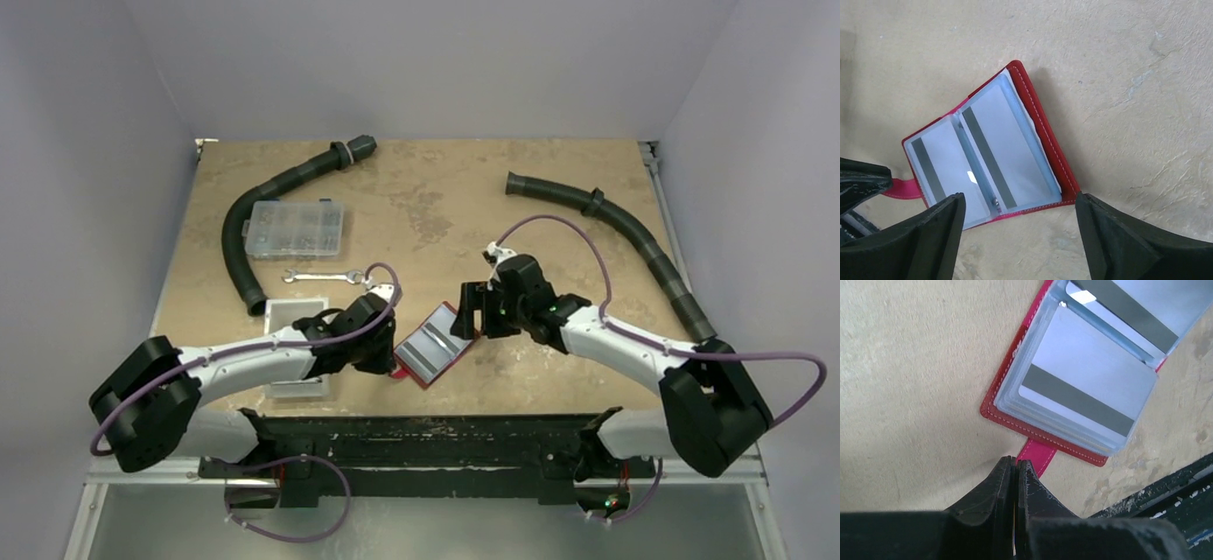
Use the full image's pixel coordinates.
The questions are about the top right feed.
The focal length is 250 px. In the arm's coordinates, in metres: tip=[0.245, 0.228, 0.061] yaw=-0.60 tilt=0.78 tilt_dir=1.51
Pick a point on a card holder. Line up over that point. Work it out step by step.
Card holder: at (1051, 146)
Where the gripper would land: (1044, 189)
Offset right in the picture ≈ 0.007 m
Offset up in the picture ≈ 0.031 m
Picture right, in the arm's axes = (cos(yaw), sin(yaw)) = (cos(-0.60), sin(-0.60)) = (0.825, -0.565)
Picture up, in the arm's axes = (-sin(yaw), cos(yaw)) = (0.565, 0.825)
Move = offset right · picture right + offset up · picture up = 0.007 · (0.825, -0.565) + 0.031 · (0.565, 0.825) = (0.023, 0.022) m
Goal = tip + move = (0.245, 0.228) + (0.023, 0.022) = (0.268, 0.250) m
Length of the move = √(0.023² + 0.022²) = 0.032 m
Lined up before the move (within 0.02 m)? 0.032 ≥ 0.02, so no
